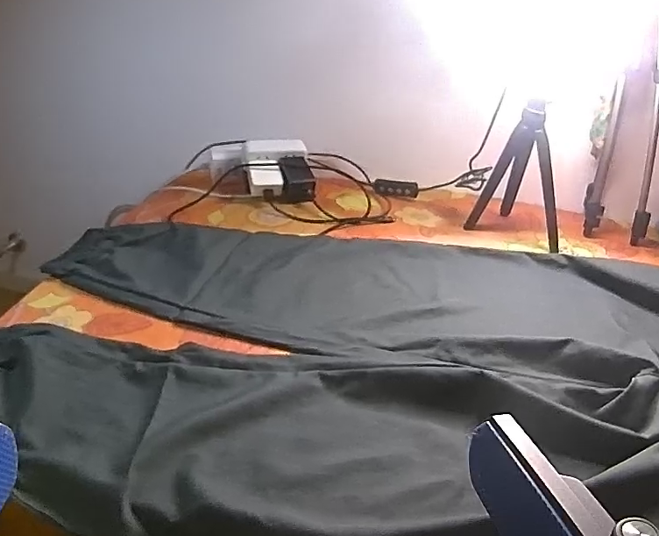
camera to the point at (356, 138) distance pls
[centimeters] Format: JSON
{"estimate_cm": 78.3}

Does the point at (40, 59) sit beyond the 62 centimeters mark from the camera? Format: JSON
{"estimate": true}

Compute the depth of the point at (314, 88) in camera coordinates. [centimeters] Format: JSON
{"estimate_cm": 75.8}

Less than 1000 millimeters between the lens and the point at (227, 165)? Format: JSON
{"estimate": true}

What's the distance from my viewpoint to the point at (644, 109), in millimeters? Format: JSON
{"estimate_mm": 615}

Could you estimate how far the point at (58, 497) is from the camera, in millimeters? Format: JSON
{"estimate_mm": 293}

